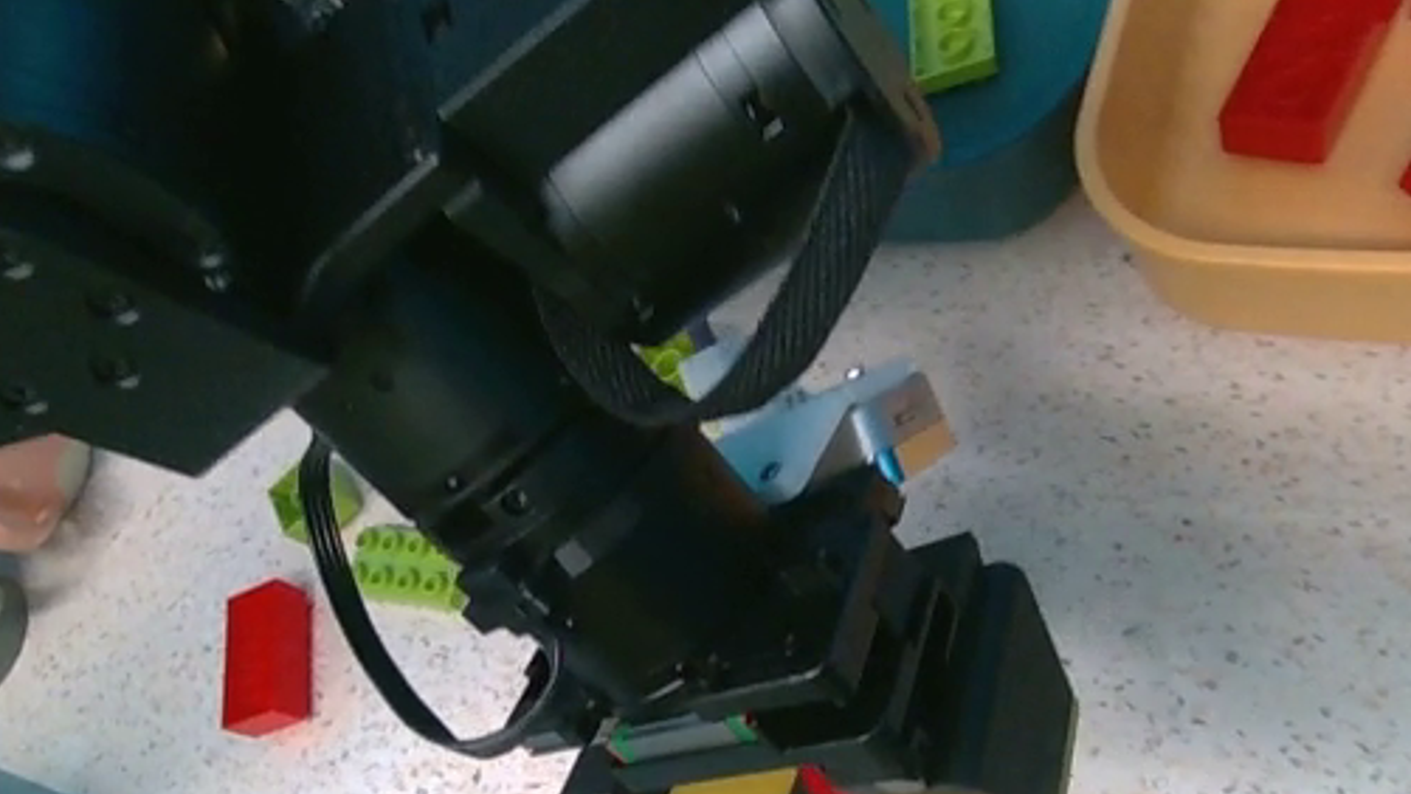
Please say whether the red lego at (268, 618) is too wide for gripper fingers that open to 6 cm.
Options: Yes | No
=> No
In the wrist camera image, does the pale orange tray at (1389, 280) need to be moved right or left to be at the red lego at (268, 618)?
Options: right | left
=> left
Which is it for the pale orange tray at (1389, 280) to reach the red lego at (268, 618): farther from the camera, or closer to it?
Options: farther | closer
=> farther
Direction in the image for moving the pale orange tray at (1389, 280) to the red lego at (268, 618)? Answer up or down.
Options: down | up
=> down
